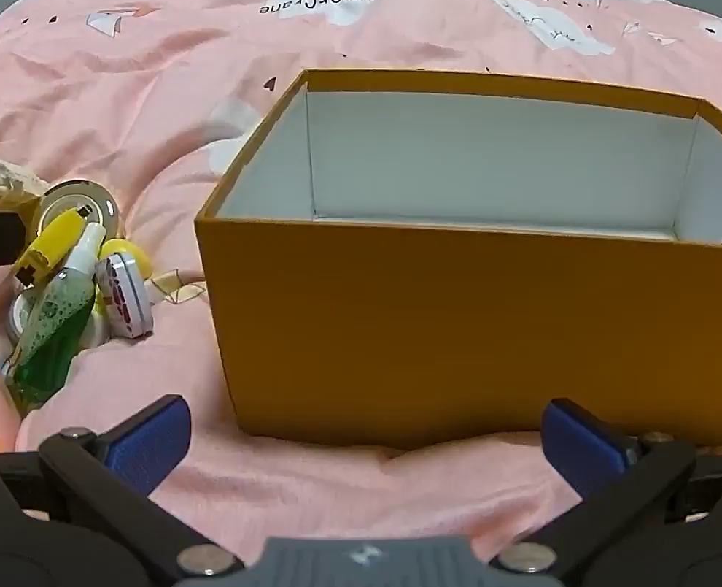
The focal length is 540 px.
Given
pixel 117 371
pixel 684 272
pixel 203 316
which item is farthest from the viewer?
pixel 203 316

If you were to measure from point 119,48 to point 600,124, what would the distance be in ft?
1.546

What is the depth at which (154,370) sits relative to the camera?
10.59 inches

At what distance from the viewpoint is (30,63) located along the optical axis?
0.431m

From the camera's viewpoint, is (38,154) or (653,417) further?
(38,154)

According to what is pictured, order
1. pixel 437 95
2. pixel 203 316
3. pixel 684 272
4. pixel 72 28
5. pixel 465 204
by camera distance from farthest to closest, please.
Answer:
pixel 72 28 > pixel 465 204 > pixel 437 95 > pixel 203 316 > pixel 684 272

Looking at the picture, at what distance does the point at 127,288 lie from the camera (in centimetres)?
27.7

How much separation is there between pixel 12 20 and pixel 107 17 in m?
0.239

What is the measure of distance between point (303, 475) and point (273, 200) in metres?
0.146

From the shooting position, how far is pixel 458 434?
0.237 meters

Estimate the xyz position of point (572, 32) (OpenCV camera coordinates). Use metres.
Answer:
(0.339, -0.415, 0.758)

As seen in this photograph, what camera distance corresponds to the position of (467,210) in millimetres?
407

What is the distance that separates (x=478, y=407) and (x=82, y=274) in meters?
0.238

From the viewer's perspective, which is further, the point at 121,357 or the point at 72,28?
the point at 72,28

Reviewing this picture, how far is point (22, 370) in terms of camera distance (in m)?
0.262

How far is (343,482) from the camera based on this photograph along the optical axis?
213 millimetres

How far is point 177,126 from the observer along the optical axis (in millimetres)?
423

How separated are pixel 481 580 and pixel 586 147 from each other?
0.376m

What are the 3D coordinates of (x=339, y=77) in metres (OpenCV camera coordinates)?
(-0.015, -0.147, 0.354)

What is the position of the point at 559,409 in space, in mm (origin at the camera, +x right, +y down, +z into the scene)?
(46, 27, 121)

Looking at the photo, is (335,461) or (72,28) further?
(72,28)

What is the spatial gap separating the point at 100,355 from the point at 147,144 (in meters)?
0.204

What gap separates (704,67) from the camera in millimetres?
784
